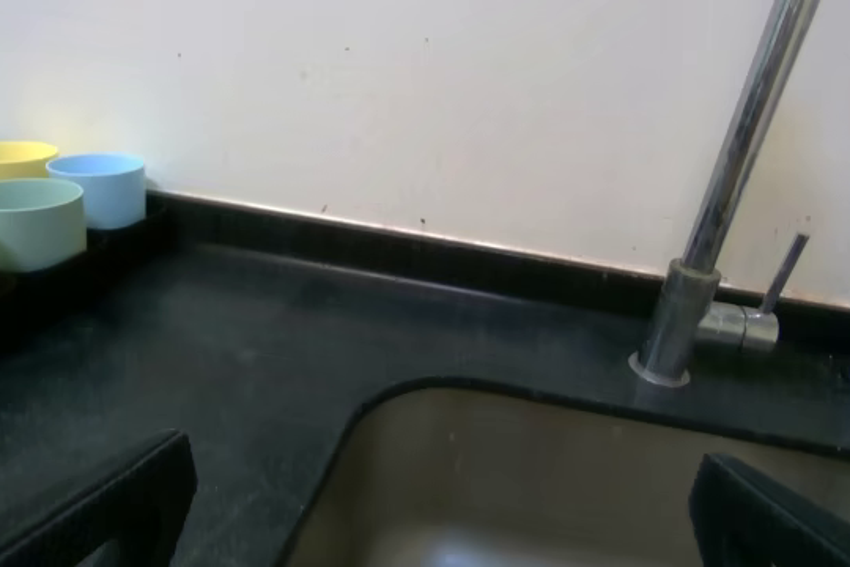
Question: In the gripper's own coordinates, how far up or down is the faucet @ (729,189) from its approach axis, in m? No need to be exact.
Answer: 0.03m down

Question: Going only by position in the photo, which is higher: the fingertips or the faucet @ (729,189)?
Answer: the faucet @ (729,189)

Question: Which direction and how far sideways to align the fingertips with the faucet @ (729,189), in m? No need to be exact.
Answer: 0.18m to the right

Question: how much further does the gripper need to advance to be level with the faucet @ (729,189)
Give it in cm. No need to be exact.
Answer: 26cm

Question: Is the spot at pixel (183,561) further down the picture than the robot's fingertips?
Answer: yes

